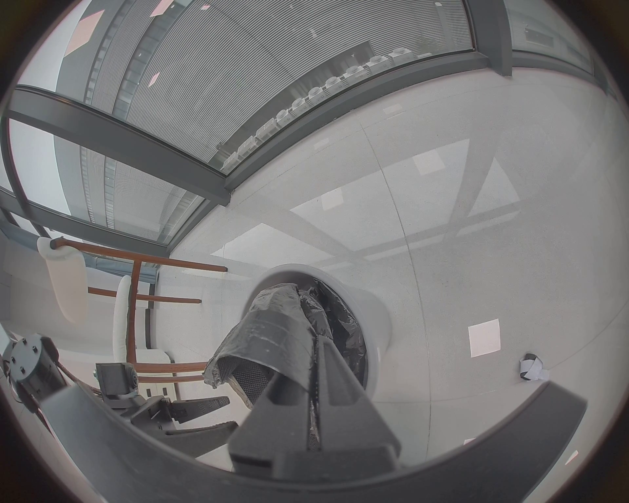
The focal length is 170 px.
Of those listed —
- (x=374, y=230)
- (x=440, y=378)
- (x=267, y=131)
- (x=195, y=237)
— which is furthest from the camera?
(x=195, y=237)

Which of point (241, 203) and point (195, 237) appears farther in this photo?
point (195, 237)

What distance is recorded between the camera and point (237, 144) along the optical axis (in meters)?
0.704

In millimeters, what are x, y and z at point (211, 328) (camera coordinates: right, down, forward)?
(-520, 391, 735)

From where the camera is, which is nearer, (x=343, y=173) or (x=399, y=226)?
(x=399, y=226)

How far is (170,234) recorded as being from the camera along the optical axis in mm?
1297

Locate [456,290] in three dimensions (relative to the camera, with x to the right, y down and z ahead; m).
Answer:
(0.288, 0.079, 0.275)

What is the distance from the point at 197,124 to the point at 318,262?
31.66 inches

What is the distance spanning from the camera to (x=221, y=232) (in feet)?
2.806

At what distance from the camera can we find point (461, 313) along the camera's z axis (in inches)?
10.19

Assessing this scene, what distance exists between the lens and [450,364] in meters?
0.237

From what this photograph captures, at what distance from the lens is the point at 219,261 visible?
803 mm

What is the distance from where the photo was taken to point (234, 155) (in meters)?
0.760

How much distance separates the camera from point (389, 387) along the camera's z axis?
0.288 metres

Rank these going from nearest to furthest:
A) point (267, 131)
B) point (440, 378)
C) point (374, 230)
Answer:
1. point (440, 378)
2. point (374, 230)
3. point (267, 131)

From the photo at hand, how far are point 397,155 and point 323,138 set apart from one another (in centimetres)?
31.6

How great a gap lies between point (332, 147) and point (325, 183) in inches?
6.06

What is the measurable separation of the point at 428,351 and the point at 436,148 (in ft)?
1.612

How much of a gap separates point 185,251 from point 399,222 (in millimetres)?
1491

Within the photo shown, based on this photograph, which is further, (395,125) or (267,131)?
(267,131)

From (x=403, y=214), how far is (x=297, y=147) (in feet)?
1.777

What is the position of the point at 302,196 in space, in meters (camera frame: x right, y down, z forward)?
(-0.040, -0.190, 0.571)

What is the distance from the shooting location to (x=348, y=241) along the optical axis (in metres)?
0.440
